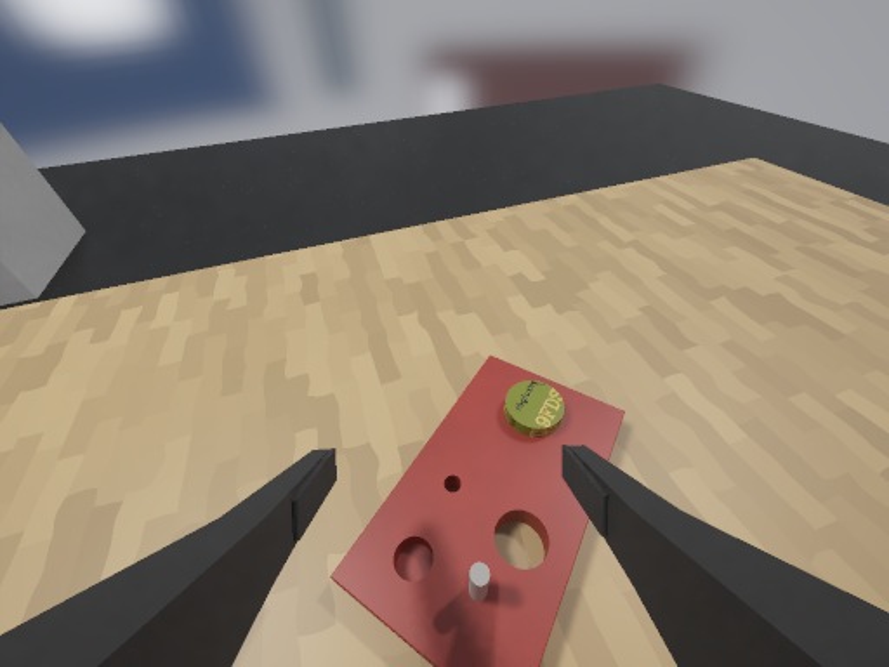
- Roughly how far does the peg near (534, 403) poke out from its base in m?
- 0.01 m
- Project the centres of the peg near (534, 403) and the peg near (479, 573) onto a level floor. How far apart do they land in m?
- 0.10 m
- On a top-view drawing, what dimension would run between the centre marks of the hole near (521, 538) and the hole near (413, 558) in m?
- 0.05 m
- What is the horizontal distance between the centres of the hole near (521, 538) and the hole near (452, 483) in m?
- 0.04 m
